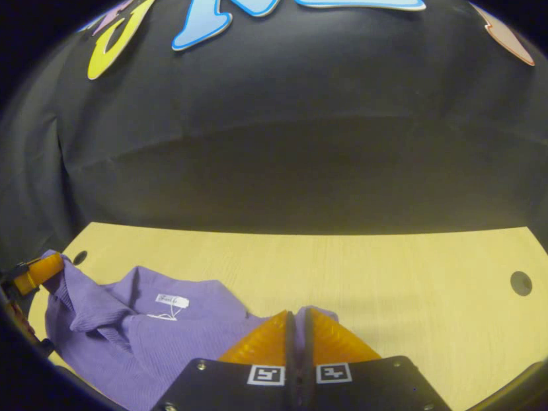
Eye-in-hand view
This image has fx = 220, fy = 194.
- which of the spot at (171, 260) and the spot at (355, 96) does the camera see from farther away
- the spot at (171, 260)
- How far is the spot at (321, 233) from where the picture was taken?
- 31.0 cm
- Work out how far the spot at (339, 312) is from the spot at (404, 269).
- 10.5 cm
